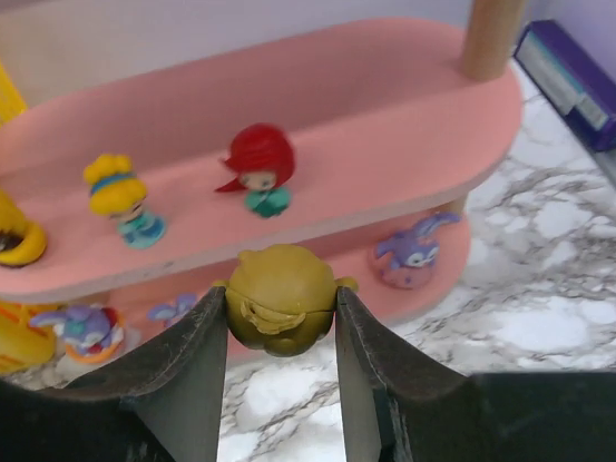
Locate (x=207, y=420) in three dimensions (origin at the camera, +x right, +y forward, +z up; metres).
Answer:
(-0.025, 0.105, -0.046)

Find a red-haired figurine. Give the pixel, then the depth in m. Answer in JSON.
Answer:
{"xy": [261, 168], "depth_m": 0.216}

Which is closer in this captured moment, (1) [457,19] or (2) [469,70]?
(2) [469,70]

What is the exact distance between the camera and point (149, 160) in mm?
289

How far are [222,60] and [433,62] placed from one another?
0.158 meters

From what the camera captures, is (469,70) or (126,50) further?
(126,50)

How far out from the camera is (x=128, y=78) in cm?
34.1

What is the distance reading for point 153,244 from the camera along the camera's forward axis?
0.824 ft

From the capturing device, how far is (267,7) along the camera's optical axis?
1.642 feet

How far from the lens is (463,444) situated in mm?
42

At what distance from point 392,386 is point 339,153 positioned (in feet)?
0.715

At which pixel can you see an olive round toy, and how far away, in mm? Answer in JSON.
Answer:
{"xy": [279, 300], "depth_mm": 131}

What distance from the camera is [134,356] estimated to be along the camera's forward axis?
3.45 inches

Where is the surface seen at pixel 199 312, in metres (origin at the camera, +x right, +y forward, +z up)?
(-0.029, 0.117, -0.022)

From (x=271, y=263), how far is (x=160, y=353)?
5.7 centimetres

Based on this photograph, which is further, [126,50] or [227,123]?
[126,50]

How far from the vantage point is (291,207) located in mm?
254

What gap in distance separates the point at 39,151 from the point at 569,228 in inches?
18.85

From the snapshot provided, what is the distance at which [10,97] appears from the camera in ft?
1.460
